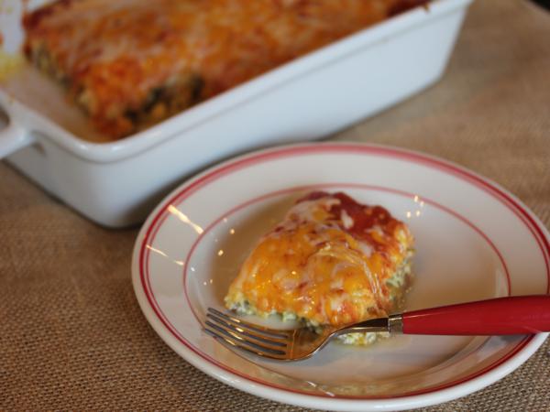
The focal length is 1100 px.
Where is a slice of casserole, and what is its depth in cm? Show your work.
Position in the image: (326, 265)
Opposite edges: (229, 289), (411, 245)
Apparent size = √((411 - 229)² + (289 - 245)²) = 187 px
Physical size ≈ 10.5 cm
Depth = focal length × physical size / apparent size = 1100 × 10.5 / 187 = 61.8 cm
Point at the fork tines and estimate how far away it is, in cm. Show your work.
Position in the image: (247, 335)
Opposite edges: (205, 321), (287, 349)
Apparent size = √((287 - 205)² + (349 - 321)²) = 87 px
Physical size ≈ 4.7 cm
Depth = focal length × physical size / apparent size = 1100 × 4.7 / 87 = 59.4 cm
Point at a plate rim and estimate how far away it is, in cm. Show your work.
Position in the image: (315, 398)
Opposite edges: (132, 274), (546, 292)
Apparent size = √((546 - 132)² + (292 - 274)²) = 414 px
Physical size ≈ 21.2 cm
Depth = focal length × physical size / apparent size = 1100 × 21.2 / 414 = 56.3 cm
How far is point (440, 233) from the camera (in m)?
0.688
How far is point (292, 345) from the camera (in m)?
0.596
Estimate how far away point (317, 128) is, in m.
0.806
